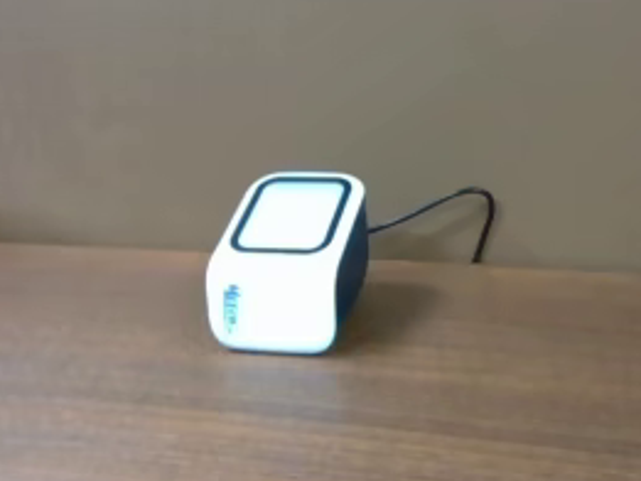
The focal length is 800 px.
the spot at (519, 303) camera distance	56 cm
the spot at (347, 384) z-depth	49 cm
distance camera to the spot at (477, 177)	61 cm
